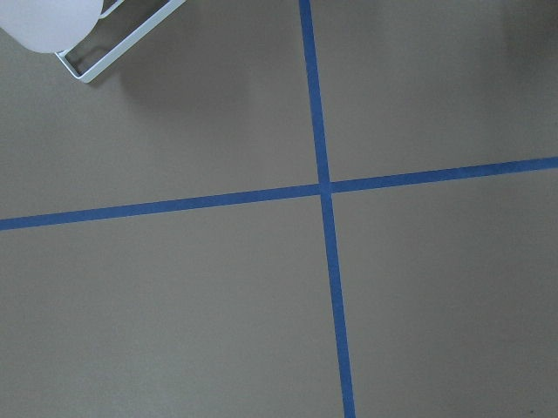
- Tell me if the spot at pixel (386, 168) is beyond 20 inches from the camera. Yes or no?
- no
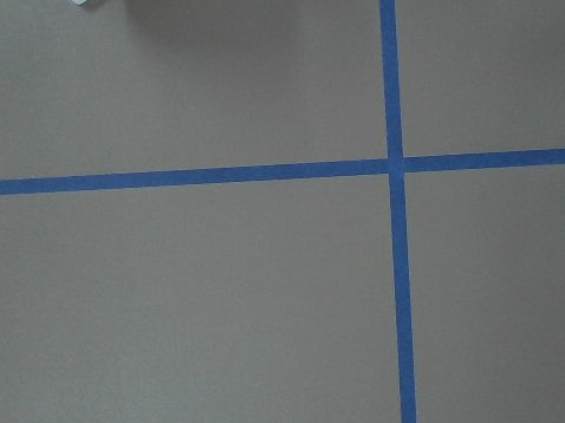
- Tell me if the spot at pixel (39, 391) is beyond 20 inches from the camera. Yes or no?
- no
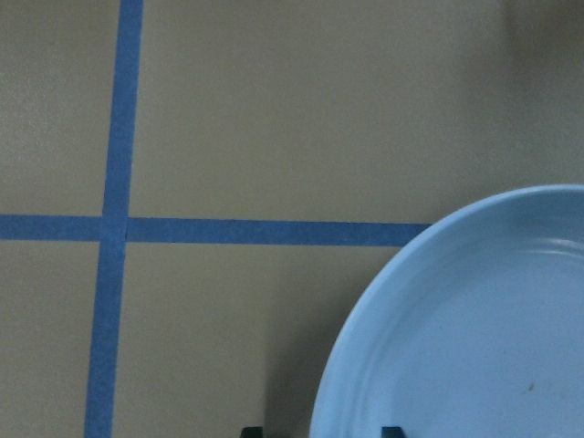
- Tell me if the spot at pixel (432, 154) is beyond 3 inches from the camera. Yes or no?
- yes
